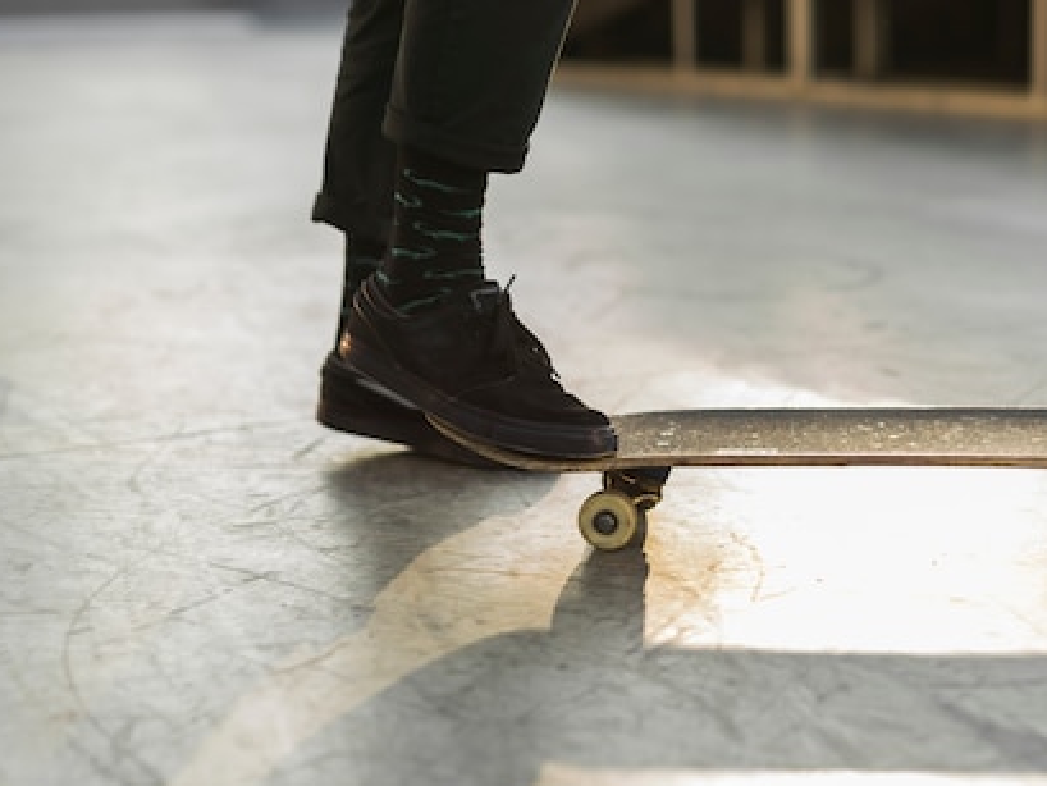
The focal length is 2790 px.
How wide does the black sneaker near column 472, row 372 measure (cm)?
Around 12.5 cm.
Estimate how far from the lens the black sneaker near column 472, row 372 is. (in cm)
Around 246.0 cm.
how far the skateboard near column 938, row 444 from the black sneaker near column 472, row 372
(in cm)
Around 41.4 cm.
